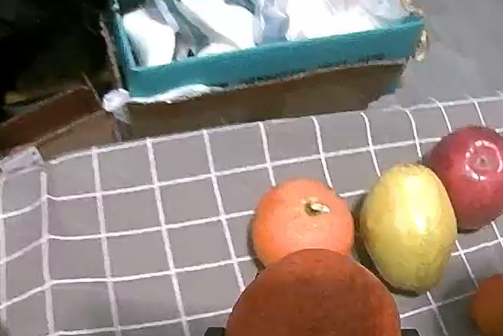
* **the yellow-green fruit located at (408, 221) distance from the grey checked cloth located at (95, 265) (cm):** 19
* **true width of the yellow-green fruit located at (408, 221) (cm):** 6
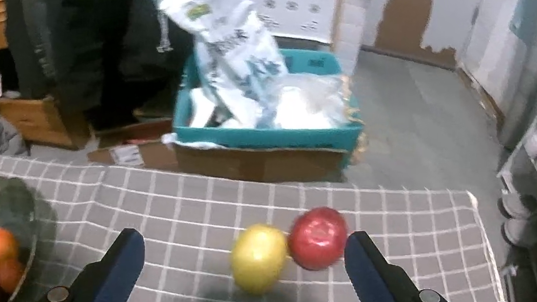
* **the bowl located at (3, 202) distance from the yellow fruit located at (258, 255) (cm):** 41
* **true width of the yellow fruit located at (258, 255) (cm):** 6
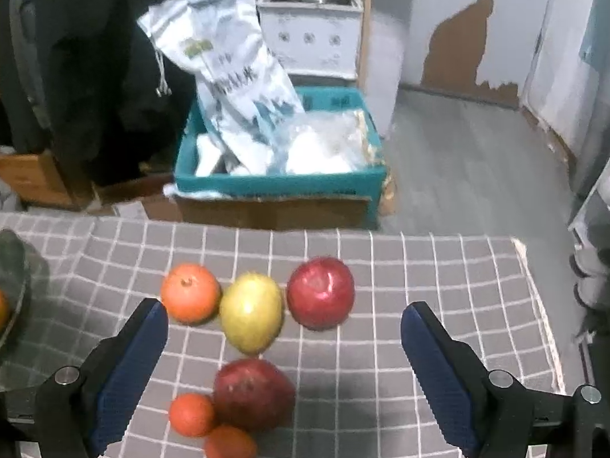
* **the red apple located at (321, 286) distance from the teal box located at (366, 183) (cm):** 28
* **true width of the red apple located at (321, 286) (cm):** 7
